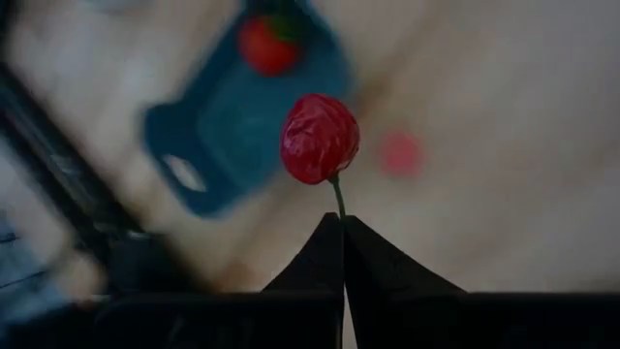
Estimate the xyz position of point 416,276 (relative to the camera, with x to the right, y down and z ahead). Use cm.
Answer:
(2.1, 2.0, 6.4)

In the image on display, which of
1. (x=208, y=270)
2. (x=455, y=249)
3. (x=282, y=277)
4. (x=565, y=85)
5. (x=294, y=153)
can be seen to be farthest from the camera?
(x=208, y=270)

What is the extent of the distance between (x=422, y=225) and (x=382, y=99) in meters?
0.091

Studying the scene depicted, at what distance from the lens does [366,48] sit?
0.214 metres

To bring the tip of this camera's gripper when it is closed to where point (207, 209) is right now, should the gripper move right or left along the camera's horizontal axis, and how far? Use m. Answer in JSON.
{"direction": "left", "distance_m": 0.086}

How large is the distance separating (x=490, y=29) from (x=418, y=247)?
0.476 ft

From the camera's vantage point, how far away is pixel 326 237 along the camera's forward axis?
8.7cm

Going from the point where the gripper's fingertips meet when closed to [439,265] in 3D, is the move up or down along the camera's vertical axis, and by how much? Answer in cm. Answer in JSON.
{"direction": "down", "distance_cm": 4.2}

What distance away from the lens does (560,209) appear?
183 millimetres

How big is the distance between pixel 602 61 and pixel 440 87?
0.080 m

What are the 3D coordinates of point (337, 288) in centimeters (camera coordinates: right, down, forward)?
(0.5, 2.1, 6.0)

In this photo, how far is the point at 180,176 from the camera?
247 millimetres

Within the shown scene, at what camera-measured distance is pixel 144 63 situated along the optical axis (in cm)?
29.9

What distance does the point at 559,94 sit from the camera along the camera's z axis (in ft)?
0.574

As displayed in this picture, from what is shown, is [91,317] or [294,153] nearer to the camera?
[294,153]

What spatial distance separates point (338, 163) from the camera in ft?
0.303

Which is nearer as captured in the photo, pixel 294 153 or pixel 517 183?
pixel 294 153

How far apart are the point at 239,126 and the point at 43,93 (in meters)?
0.290

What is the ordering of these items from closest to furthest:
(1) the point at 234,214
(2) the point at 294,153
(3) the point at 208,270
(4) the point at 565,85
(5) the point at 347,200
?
(2) the point at 294,153 < (4) the point at 565,85 < (5) the point at 347,200 < (1) the point at 234,214 < (3) the point at 208,270

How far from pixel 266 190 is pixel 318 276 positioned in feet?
0.672

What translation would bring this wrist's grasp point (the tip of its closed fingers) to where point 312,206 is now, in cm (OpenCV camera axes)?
(-1.0, 0.4, 14.0)

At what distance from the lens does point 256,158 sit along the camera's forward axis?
25.9cm

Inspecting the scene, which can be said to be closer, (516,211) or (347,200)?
(516,211)

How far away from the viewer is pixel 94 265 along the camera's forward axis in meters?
0.357

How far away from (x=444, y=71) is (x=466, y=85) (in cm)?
1.6

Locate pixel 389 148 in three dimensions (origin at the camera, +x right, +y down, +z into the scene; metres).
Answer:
(0.054, -0.020, 0.218)

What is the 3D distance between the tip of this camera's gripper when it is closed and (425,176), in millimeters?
123
